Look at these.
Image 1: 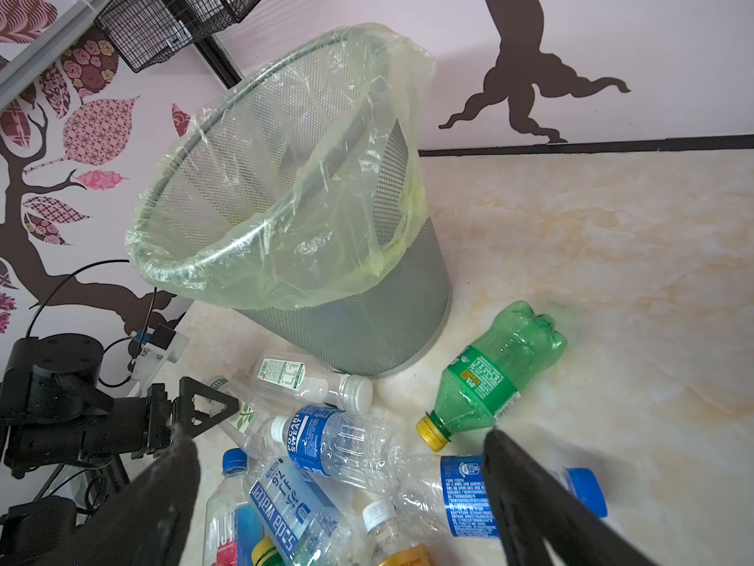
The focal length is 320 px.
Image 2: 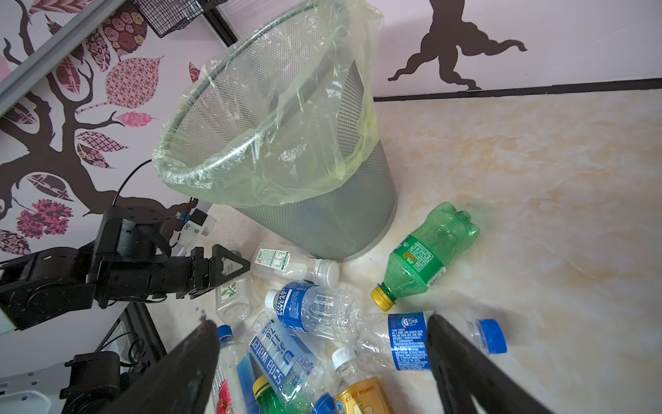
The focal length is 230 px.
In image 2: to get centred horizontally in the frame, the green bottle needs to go left.
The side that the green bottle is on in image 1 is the right.
